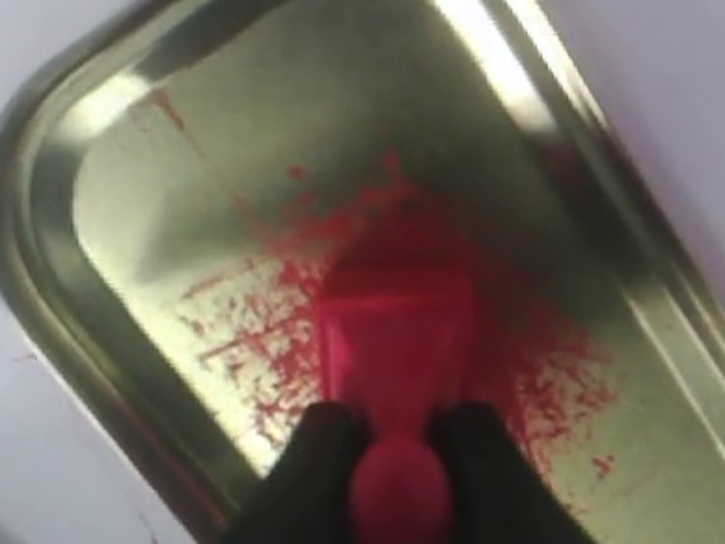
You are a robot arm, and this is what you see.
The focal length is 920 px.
[INFO] the surface at <526, 412> depth value: 14 cm
[INFO] the surface at <274, 395> distance from lens: 15 cm
[INFO] the surface at <287, 520> observed depth: 9 cm
[INFO] the surface at <274, 395> / the surface at <718, 252> distance: 7 cm
